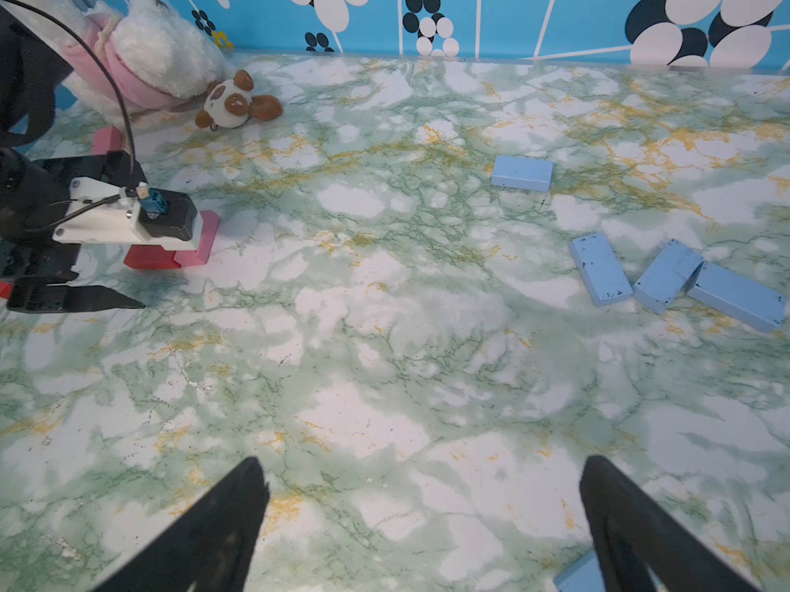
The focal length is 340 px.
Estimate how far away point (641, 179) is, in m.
0.352
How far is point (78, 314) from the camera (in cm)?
36.1
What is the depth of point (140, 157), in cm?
46.8
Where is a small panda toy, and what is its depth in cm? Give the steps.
Position in the image: (232, 105)
Edge pixels: (231, 79), (241, 125)
Size in the image = sqrt((241 - 231)^2 + (125 - 79)^2) = 47 px
Actual size: about 6.0 cm
Depth = focal length * actual size / size in the image = 340 * 6.0 / 47 = 43.4 cm
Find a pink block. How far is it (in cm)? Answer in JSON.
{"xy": [108, 139], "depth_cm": 48.1}
